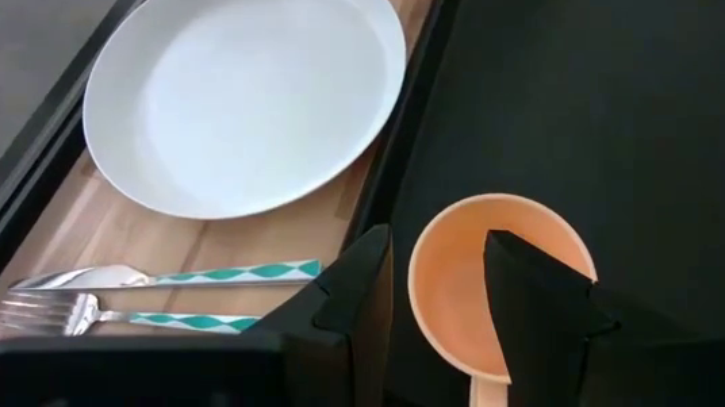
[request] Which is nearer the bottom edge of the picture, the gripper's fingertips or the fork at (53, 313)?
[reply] the fork at (53, 313)
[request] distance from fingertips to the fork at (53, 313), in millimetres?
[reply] approximately 328 mm
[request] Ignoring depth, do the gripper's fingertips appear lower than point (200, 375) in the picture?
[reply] no
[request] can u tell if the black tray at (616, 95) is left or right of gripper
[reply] right
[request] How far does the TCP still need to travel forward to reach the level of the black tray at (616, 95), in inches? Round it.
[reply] approximately 10 in
